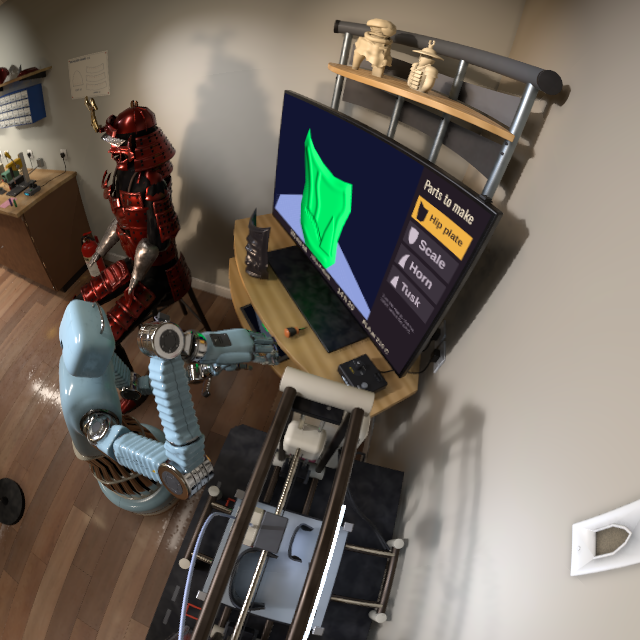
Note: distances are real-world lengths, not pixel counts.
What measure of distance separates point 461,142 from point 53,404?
2.548m

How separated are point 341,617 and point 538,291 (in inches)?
36.77

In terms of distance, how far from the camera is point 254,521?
0.431 metres

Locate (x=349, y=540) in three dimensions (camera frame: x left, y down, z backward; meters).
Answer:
(-0.083, 0.618, -0.758)

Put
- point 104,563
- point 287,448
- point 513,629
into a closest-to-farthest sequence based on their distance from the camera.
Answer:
point 513,629 → point 287,448 → point 104,563

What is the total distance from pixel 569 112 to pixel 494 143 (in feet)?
0.870

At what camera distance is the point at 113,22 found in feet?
3.203

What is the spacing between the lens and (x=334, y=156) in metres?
0.977

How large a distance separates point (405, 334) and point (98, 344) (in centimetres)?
83.9

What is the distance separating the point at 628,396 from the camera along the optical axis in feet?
0.843

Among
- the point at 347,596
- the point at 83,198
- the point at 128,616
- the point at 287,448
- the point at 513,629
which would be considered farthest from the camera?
the point at 83,198

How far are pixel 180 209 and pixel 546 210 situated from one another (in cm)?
199.1

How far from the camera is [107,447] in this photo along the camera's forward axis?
2.051ft

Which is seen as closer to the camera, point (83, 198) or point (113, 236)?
point (113, 236)

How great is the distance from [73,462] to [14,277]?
212.1 cm

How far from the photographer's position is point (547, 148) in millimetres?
568

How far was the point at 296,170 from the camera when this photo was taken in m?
1.221

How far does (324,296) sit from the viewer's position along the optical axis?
1314 mm

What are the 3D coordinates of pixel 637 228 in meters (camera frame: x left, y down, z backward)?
(-0.444, -0.128, -0.283)

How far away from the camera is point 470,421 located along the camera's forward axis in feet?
2.240

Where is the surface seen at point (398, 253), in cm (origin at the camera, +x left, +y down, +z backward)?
(-22.0, -18.6, -87.4)

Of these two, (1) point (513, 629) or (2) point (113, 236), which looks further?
(2) point (113, 236)
